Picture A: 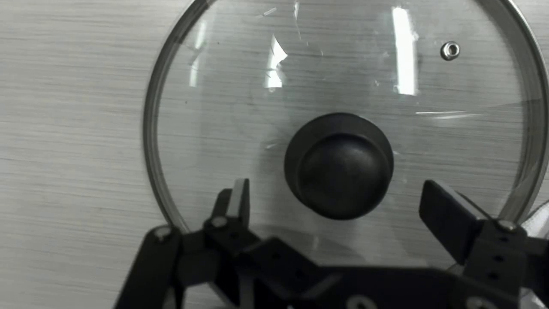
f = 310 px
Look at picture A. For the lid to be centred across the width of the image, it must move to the left.
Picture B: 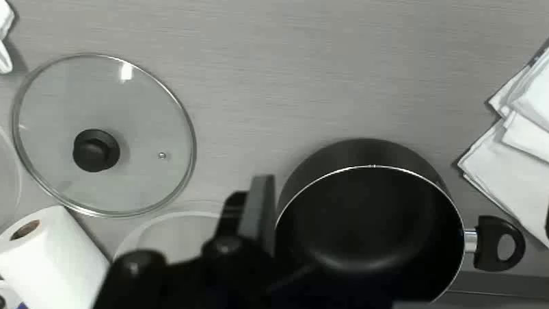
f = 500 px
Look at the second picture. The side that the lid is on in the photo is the left.
